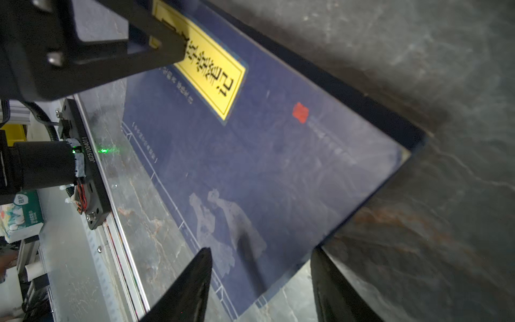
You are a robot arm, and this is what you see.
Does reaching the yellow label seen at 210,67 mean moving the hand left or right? left
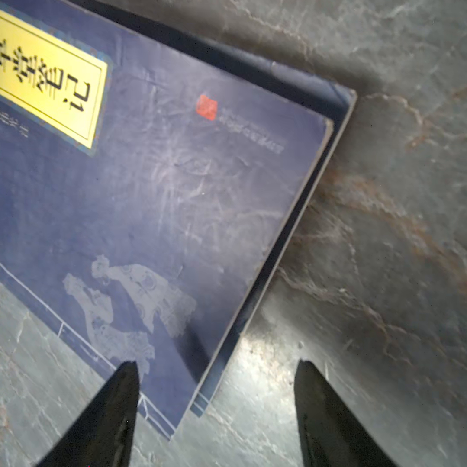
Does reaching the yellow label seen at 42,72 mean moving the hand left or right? left
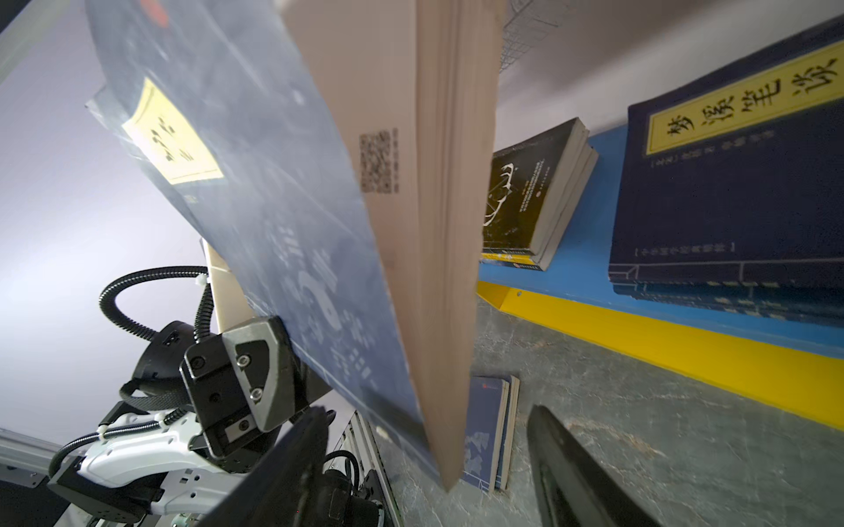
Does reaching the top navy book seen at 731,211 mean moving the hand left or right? right
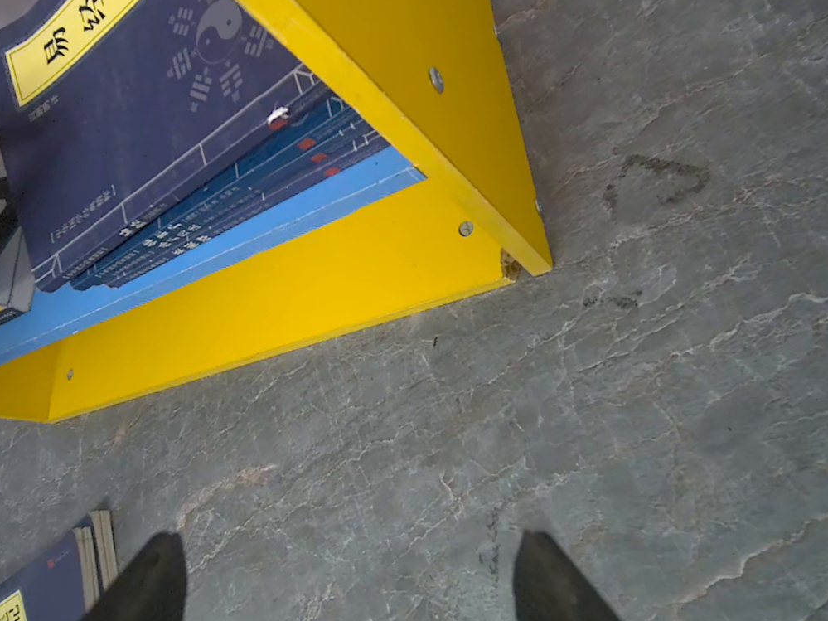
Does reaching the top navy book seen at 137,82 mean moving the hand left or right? left
